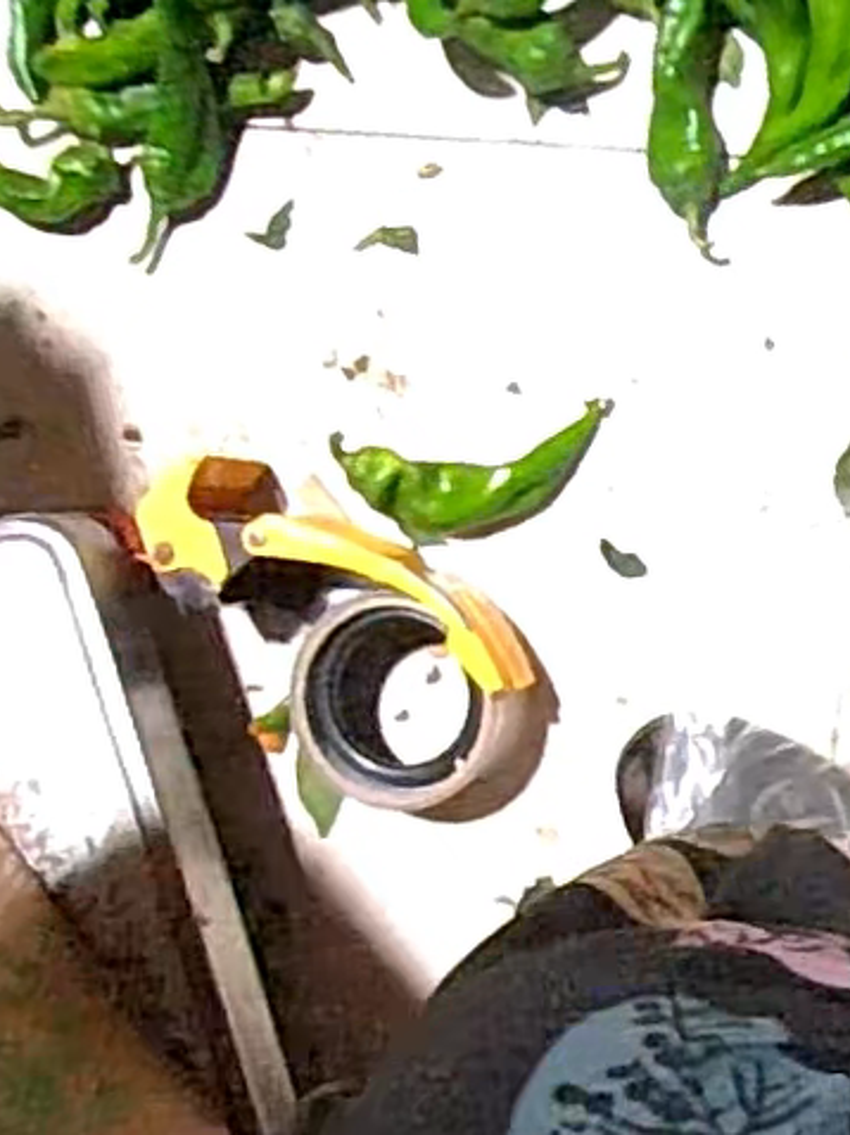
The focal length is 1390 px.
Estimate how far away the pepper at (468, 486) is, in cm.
56.5
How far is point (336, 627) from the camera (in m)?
0.52
